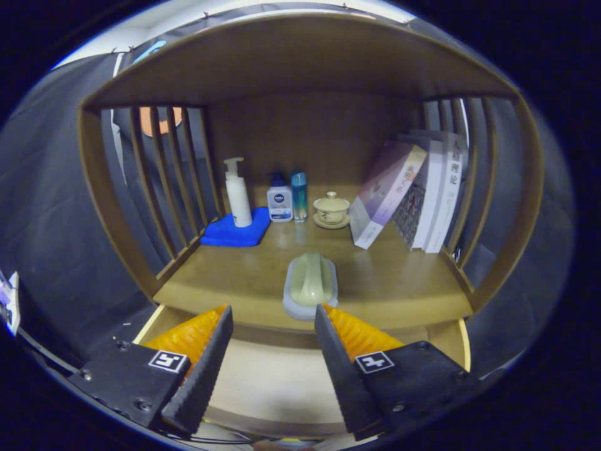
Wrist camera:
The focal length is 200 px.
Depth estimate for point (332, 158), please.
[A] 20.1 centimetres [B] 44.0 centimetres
B
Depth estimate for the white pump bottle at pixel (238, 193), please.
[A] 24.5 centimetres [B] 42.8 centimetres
B
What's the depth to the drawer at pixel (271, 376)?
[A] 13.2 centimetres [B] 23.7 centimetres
B
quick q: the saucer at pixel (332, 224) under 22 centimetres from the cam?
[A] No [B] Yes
A
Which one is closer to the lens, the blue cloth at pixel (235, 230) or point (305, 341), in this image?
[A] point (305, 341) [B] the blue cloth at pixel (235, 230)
A
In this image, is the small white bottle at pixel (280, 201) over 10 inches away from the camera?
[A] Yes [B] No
A
